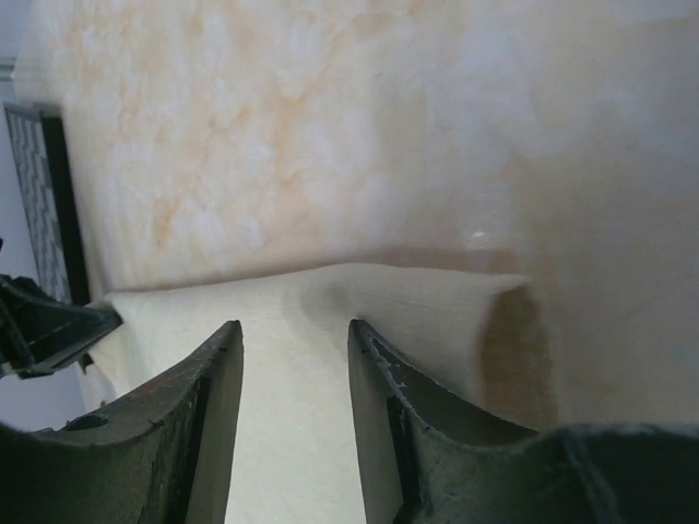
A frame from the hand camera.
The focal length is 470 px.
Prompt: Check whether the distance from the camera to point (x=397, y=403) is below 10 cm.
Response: yes

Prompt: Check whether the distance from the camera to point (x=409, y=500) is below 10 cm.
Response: yes

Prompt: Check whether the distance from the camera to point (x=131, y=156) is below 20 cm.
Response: no

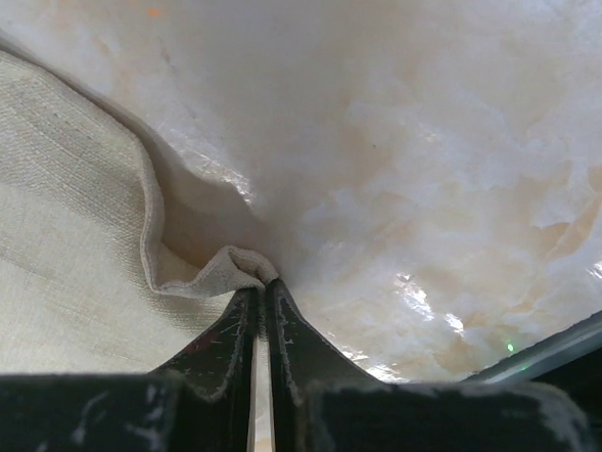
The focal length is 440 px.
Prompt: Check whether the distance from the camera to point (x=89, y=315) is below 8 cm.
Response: no

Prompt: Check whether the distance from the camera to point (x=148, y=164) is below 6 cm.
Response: no

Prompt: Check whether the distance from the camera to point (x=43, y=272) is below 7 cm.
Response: no

